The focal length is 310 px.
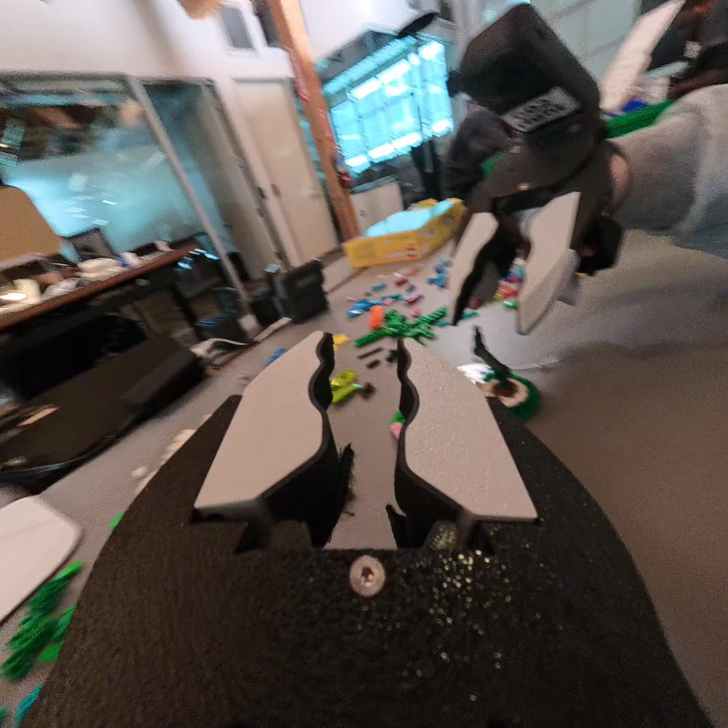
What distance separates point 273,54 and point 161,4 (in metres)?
1.412

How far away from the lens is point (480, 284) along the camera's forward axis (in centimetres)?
25.9

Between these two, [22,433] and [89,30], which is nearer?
[22,433]

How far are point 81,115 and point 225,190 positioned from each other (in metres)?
1.689

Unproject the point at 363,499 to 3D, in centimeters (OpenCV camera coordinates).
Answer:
(-0.1, 8.8, 19.9)

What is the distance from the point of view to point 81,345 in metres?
1.380

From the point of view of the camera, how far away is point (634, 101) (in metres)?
1.666

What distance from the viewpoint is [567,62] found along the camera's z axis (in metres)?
0.182

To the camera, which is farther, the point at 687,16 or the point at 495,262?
the point at 687,16

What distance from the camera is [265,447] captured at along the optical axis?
0.076 meters

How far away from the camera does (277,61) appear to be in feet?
13.864

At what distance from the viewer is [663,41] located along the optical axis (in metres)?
1.937

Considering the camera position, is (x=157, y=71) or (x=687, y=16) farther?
(x=157, y=71)

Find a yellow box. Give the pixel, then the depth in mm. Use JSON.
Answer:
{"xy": [402, 236], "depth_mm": 625}

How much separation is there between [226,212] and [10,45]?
2.397 meters

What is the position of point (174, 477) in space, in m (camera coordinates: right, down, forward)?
(-0.042, 0.025, 0.068)

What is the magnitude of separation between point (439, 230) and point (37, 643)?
2.548 feet

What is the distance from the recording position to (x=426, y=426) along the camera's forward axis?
83 millimetres
